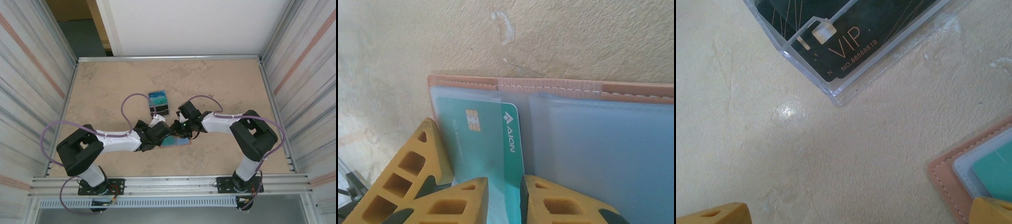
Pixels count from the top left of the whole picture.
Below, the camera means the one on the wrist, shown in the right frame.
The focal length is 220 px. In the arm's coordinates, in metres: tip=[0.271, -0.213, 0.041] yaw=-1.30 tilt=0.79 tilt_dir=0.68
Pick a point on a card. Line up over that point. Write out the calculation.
Card: pixel (1009, 170)
Where the gripper would land: (877, 204)
Offset right in the image ≈ 0.062 m
Offset up in the image ≈ 0.016 m
Image right, in the arm's axes = (cos(yaw), sin(yaw)) = (cos(-1.30), sin(-1.30)) = (0.267, -0.964)
Image up, in the arm's axes = (-sin(yaw), cos(yaw)) = (0.964, 0.267)
Move = offset right × image right + offset up × image up = 0.062 × (0.267, -0.964) + 0.016 × (0.964, 0.267) = (0.032, -0.055) m
Goal = tip + move = (0.271, -0.213) + (0.032, -0.055) = (0.303, -0.268) m
Length of the move = √(0.032² + (-0.055)²) = 0.064 m
Lined up already (within 0.02 m)? 0.064 ≥ 0.02, so no
